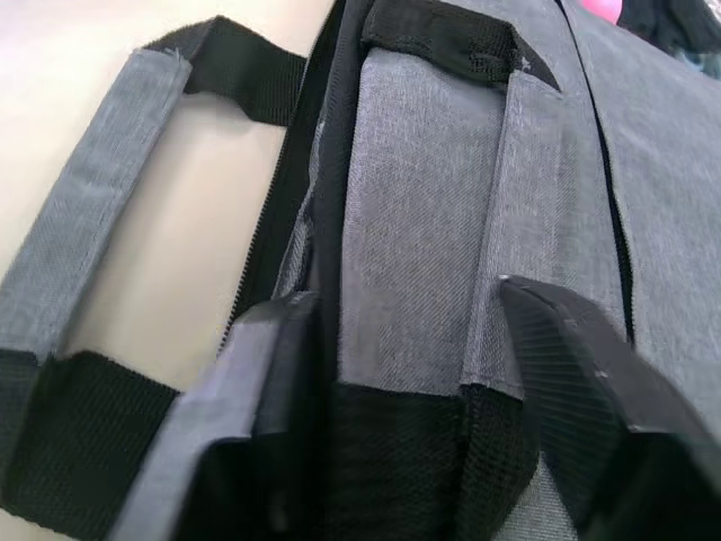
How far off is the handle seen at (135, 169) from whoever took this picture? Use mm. 111 mm, roughly.
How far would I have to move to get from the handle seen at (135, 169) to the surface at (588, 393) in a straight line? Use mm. About 110 mm, straight-line.
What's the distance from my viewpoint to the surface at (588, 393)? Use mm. I'd say 62 mm.
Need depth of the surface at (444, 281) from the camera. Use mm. Somewhere near 101 mm.
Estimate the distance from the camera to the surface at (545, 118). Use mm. The surface at (545, 118) sits about 131 mm away.
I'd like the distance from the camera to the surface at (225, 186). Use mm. 123 mm or so.
